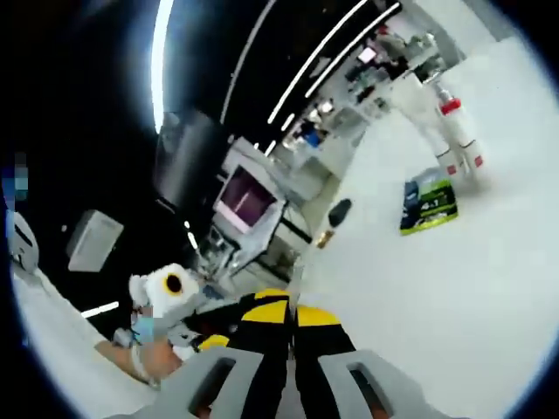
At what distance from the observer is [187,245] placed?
158.63 inches

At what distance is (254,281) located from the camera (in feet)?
5.187

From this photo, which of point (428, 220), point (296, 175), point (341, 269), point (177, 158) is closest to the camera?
point (428, 220)

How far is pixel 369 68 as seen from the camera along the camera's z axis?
3237mm

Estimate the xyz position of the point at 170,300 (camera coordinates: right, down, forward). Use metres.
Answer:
(-0.133, 0.091, 0.158)

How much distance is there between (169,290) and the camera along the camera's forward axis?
0.544 feet

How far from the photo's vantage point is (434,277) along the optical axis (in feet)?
0.583

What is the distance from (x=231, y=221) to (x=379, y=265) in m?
0.781

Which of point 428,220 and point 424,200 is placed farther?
point 424,200

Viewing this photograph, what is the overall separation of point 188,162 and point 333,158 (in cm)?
242.4

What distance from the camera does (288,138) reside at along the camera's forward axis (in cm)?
503.5

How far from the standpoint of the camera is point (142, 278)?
160 millimetres

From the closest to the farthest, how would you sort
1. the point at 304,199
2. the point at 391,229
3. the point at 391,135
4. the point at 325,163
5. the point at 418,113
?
1. the point at 418,113
2. the point at 391,229
3. the point at 391,135
4. the point at 325,163
5. the point at 304,199

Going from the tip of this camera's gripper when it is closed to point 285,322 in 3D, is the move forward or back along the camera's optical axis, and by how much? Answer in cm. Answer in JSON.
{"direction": "back", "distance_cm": 4.7}

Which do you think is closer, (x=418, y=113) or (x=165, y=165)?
(x=418, y=113)

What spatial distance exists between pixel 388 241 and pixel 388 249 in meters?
0.019

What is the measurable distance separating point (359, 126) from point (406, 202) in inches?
70.50

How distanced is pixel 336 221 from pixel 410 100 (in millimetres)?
392

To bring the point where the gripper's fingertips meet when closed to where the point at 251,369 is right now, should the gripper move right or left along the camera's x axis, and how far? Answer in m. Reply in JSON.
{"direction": "left", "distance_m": 0.024}

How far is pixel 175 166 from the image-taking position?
0.712m

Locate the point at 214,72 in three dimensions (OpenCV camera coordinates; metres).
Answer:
(-1.173, -2.242, 1.989)

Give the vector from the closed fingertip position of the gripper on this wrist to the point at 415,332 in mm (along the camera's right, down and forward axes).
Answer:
(135, 79, 23)

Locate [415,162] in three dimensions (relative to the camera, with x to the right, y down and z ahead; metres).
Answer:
(0.305, -0.137, 0.366)

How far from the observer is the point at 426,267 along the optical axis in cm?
19.9

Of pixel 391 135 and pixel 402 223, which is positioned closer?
pixel 402 223

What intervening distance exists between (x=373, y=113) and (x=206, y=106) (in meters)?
2.668

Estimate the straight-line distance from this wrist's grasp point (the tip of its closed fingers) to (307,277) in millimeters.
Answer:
367
